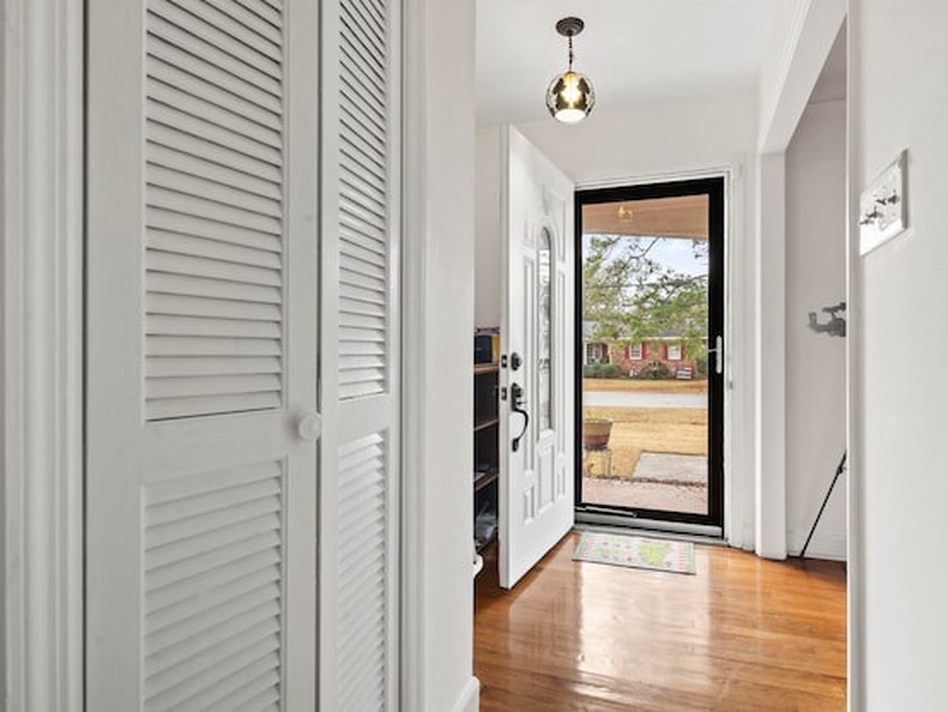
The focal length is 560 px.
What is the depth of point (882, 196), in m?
1.041
